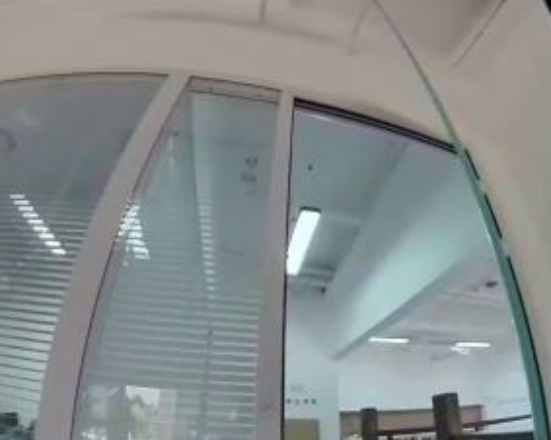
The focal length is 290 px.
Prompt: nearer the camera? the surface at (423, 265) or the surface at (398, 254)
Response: the surface at (423, 265)

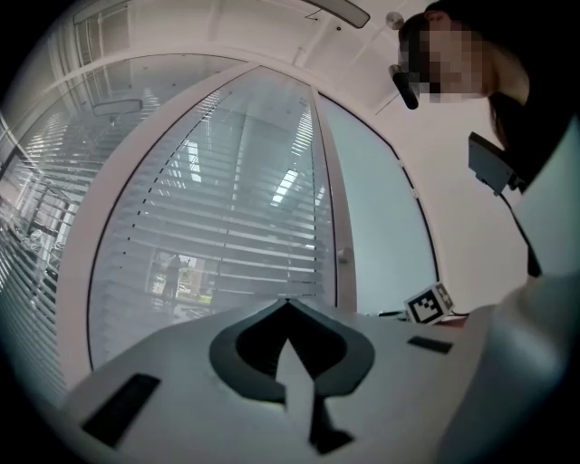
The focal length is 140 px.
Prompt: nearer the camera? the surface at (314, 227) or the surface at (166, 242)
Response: the surface at (166, 242)

